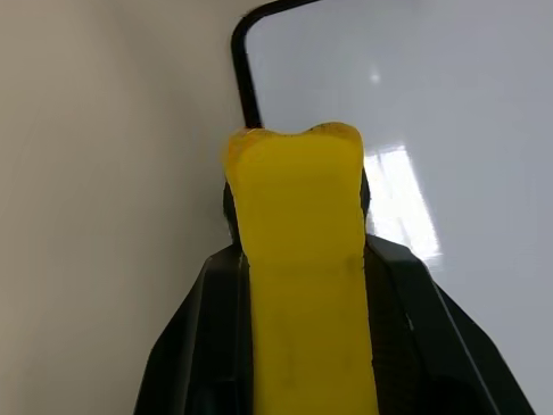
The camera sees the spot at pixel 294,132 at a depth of 122 mm.
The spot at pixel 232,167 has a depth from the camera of 90 mm.
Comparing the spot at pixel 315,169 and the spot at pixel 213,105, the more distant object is the spot at pixel 213,105.
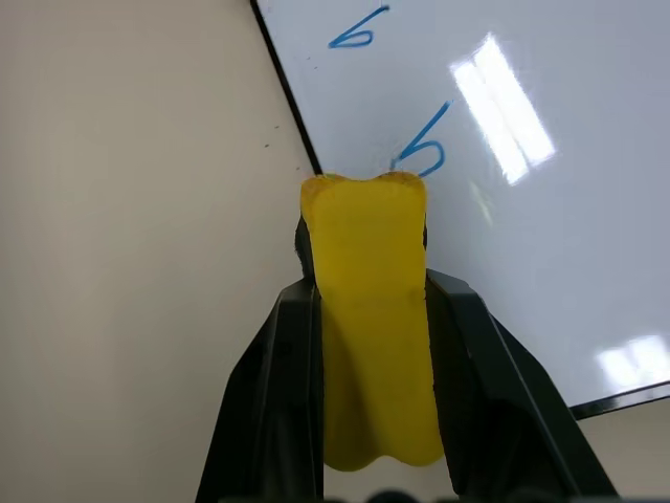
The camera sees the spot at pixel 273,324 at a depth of 78 mm.
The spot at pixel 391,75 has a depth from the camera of 199 mm.
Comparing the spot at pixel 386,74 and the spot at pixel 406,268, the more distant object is the spot at pixel 386,74.
